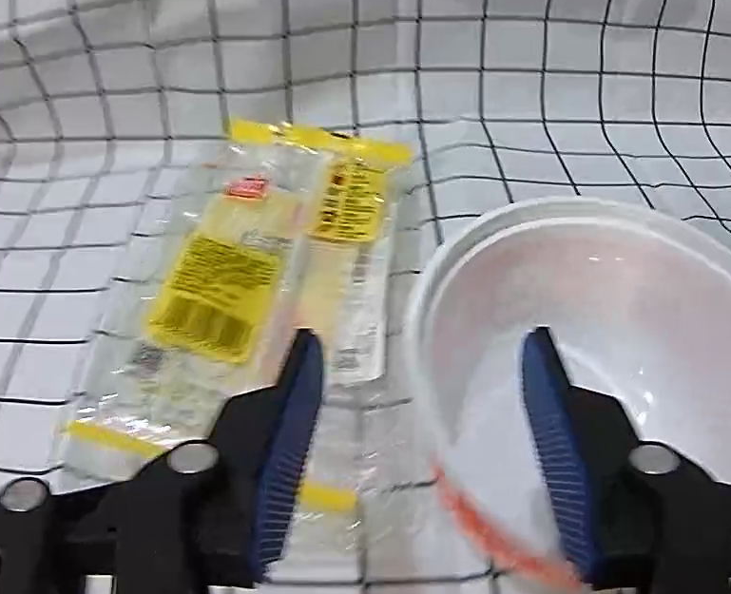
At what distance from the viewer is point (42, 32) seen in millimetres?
327

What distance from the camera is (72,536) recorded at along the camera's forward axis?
0.238 feet

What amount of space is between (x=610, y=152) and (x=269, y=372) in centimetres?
28.7

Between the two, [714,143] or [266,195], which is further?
[714,143]

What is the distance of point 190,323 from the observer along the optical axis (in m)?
0.25

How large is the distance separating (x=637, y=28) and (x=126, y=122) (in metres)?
0.39

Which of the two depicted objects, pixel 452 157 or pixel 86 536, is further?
pixel 452 157

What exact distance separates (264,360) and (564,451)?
7.08 inches

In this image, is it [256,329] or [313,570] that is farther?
[256,329]

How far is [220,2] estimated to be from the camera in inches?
13.25

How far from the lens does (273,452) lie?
0.286ft

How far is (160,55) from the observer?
35.9 cm

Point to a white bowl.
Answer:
[633,313]

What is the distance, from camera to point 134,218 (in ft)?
1.18

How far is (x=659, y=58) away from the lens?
375 mm

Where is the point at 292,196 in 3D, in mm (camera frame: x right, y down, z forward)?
(-41, -55, 318)

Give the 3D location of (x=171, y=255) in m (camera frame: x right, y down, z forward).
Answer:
(-0.095, -0.018, 0.277)

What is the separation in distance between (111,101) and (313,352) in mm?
355
